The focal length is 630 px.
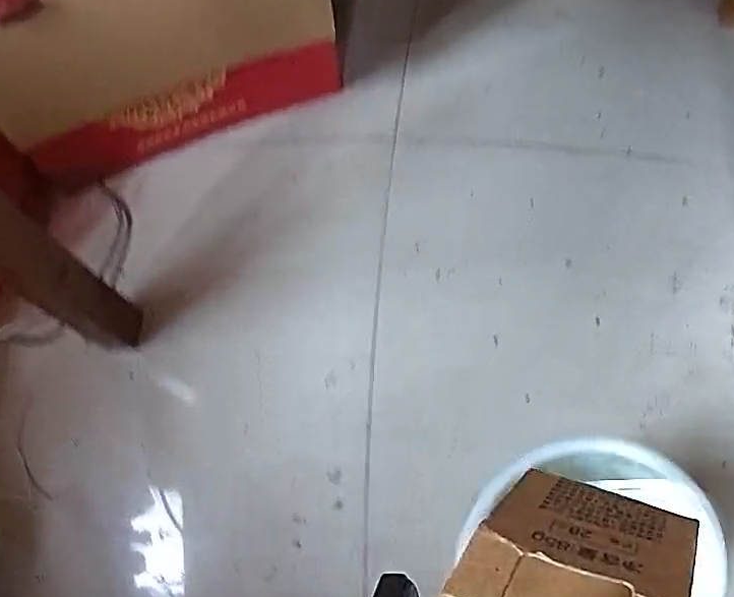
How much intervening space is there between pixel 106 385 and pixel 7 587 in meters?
0.255

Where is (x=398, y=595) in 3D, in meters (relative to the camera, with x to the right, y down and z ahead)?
(0.004, 0.051, 0.101)

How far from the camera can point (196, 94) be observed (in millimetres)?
659

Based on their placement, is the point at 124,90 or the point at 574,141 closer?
the point at 124,90

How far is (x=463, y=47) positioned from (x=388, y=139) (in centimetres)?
17.1

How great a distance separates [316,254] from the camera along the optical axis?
0.652 m

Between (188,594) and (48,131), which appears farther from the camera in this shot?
(48,131)

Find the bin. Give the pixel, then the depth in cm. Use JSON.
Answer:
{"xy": [715, 560], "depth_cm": 33.9}

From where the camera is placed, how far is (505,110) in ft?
2.292

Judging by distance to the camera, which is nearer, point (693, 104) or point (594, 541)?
point (594, 541)

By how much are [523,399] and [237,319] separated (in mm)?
297

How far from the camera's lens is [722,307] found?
579 millimetres

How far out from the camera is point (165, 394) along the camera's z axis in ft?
2.026

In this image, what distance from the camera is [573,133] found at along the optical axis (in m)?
0.677

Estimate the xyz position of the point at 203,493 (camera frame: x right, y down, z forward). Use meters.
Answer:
(-0.165, 0.178, 0.575)

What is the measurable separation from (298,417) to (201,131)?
0.369 m

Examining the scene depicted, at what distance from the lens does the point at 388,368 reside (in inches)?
23.47

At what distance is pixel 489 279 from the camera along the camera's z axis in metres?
0.619
